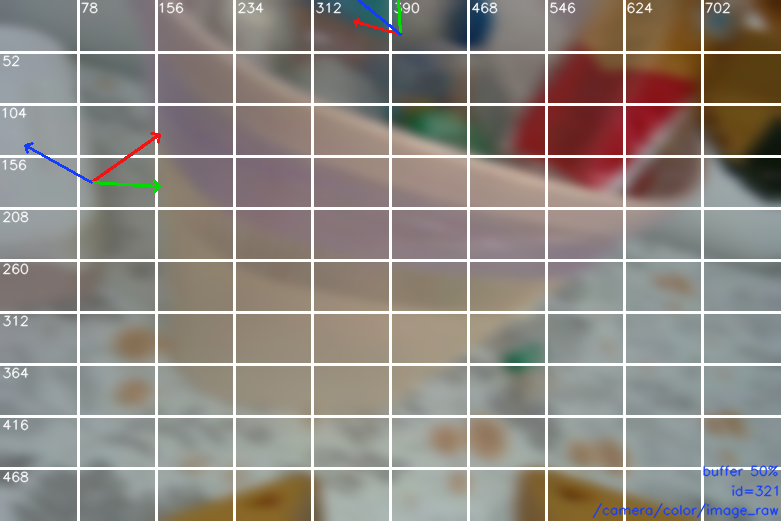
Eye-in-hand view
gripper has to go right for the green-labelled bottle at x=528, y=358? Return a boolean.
True
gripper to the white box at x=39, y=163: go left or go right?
For the white box at x=39, y=163, it's left.
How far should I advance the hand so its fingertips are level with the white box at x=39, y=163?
I'd say 26.0 cm.
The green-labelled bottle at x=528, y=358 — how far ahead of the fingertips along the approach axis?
Still 34.2 cm.
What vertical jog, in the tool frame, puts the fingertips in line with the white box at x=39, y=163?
Move 1.5 cm up.
